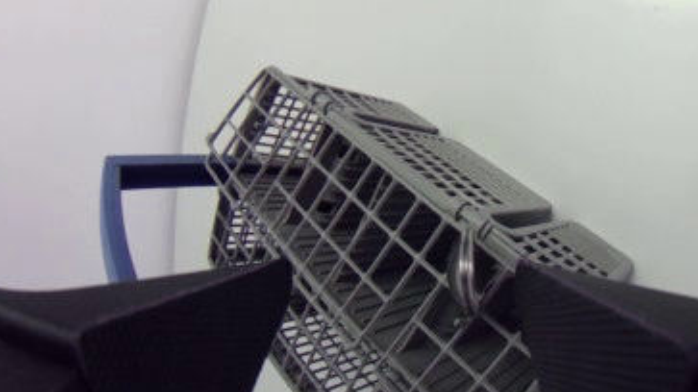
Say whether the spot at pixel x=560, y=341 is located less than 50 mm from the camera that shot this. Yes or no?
No.
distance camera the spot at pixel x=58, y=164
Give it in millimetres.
525 mm.
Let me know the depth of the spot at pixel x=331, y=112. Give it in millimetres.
205 mm.
